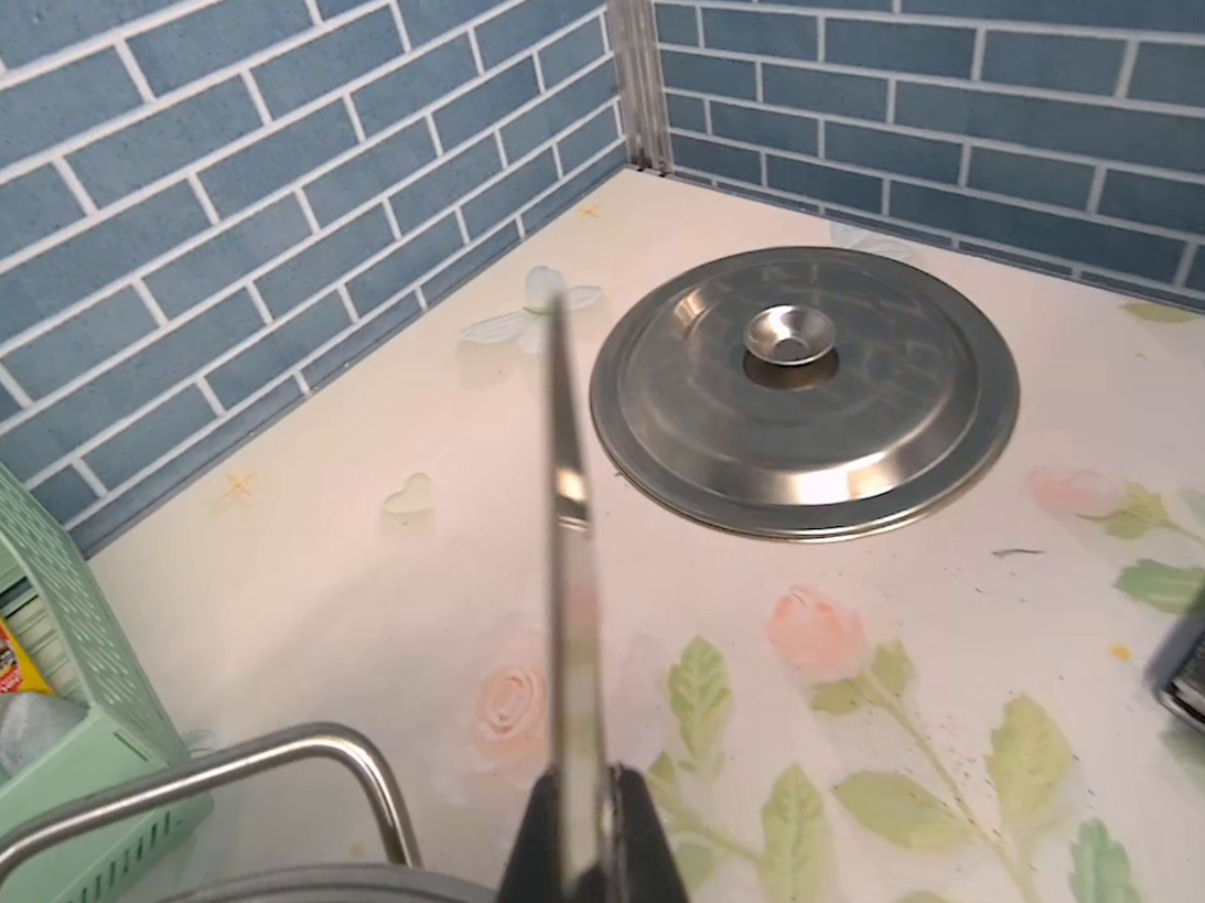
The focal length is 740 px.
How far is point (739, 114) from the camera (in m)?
0.680
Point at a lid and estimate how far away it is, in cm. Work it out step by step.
Pixel: (807, 382)
Endpoints: (591, 393), (1017, 393)
Apparent span = 1017 − 591 = 426 px
True span ≈ 25.5 cm
Distance from the camera = focal length × true span / apparent span = 740 × 25.5 / 426 = 44.3 cm
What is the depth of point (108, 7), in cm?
42.4
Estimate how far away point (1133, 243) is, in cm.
51.5
